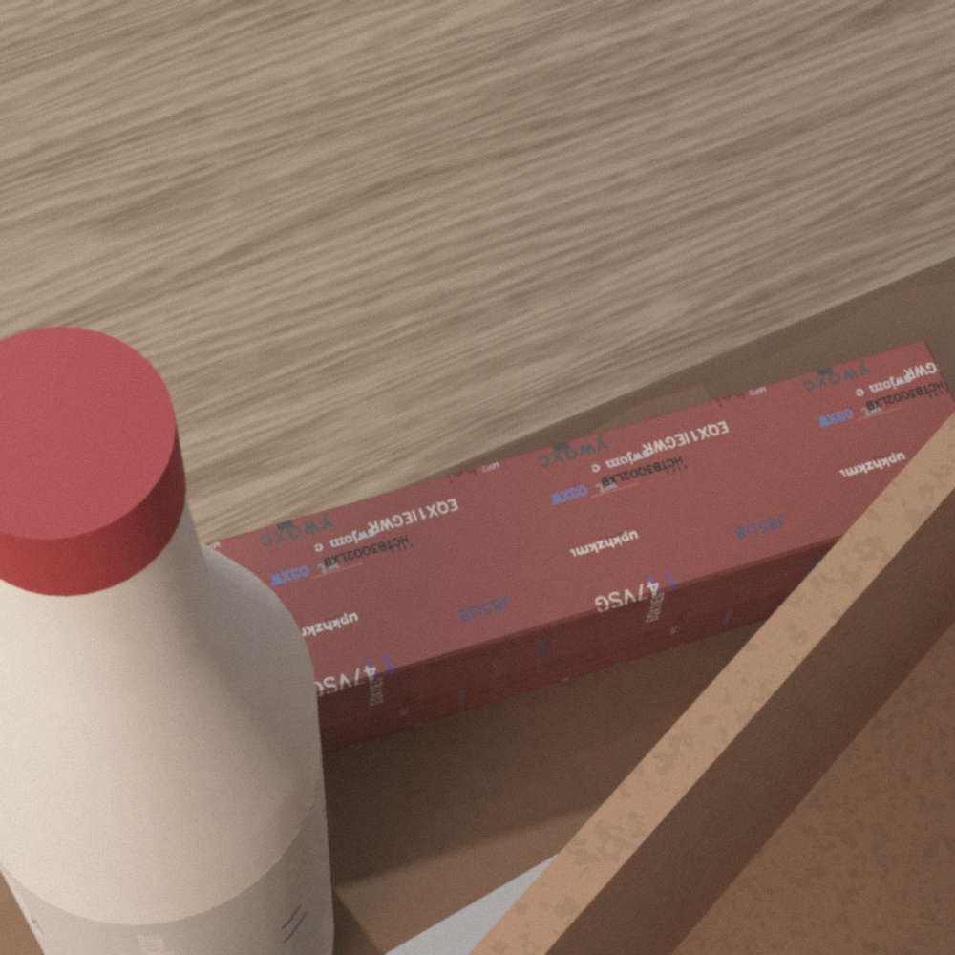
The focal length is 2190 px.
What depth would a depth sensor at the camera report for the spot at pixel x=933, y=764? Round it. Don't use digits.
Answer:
fifty centimetres
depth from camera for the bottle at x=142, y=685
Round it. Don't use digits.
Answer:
thirty-one centimetres
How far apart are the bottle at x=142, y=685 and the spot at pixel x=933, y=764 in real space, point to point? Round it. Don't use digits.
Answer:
twenty-four centimetres
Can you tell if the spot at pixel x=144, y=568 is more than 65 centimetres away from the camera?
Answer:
no
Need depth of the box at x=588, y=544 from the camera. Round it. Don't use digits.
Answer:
forty-eight centimetres
